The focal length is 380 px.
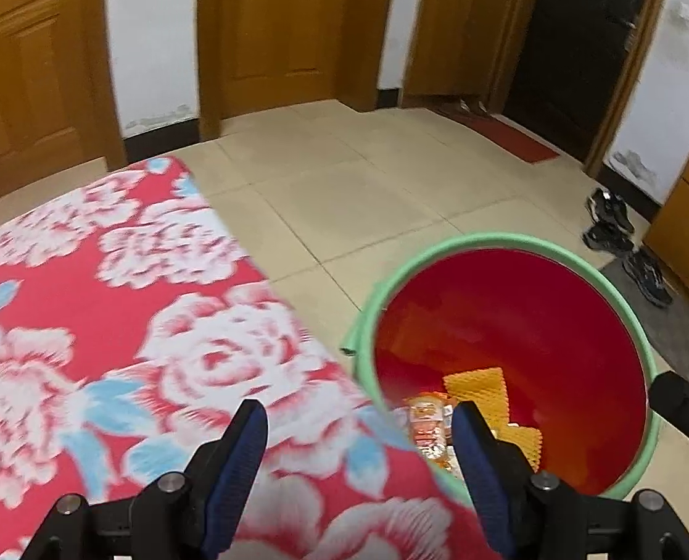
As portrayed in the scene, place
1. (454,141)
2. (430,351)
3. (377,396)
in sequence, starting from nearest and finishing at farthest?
(377,396), (430,351), (454,141)

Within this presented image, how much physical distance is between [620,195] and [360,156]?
1523 millimetres

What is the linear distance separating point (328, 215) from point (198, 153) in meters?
0.724

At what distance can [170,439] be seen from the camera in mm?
152

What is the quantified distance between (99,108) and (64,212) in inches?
52.79

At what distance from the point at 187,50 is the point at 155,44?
0.471 feet

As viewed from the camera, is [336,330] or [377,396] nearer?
[377,396]

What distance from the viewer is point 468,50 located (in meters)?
1.976

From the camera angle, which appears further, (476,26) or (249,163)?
(476,26)

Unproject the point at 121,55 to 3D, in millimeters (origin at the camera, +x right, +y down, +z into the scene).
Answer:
(-877, -894, 1102)

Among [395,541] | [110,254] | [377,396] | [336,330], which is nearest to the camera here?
[395,541]

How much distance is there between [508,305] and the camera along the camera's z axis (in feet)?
1.169

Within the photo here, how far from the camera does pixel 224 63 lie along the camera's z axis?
5.150 feet

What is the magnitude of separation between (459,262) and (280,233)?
890 mm

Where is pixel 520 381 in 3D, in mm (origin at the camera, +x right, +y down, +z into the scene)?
(210, 119, 405)

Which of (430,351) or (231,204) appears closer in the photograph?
(430,351)

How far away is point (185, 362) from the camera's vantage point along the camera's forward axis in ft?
0.602

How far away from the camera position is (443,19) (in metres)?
1.745

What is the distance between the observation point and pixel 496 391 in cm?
41.9

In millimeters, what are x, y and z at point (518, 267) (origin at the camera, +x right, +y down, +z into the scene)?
(160, -13, 325)

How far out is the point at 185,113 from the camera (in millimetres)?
1458

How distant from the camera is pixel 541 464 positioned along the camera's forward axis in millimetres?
355

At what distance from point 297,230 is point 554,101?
1992 mm
